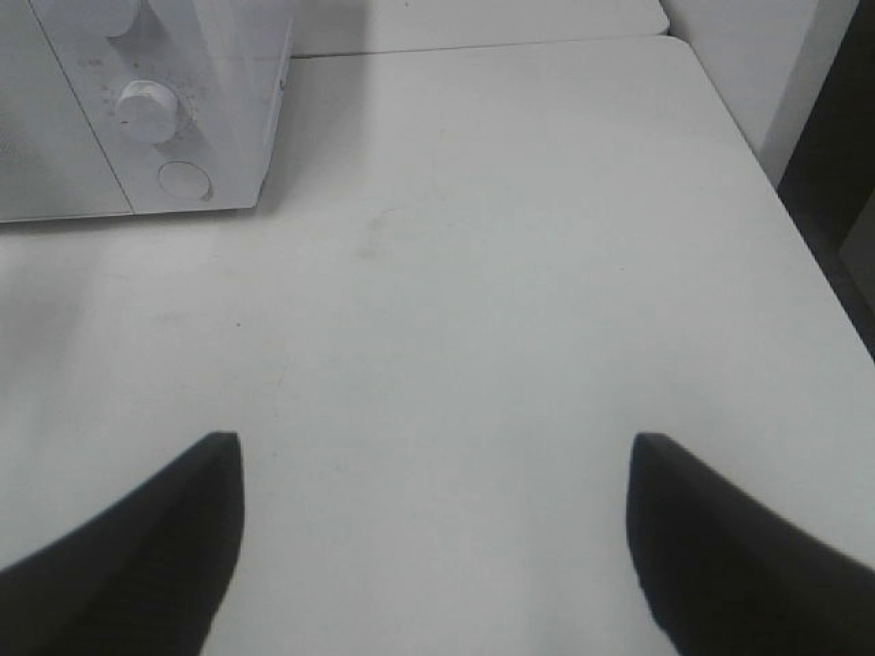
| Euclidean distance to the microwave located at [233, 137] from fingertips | 16 inches |
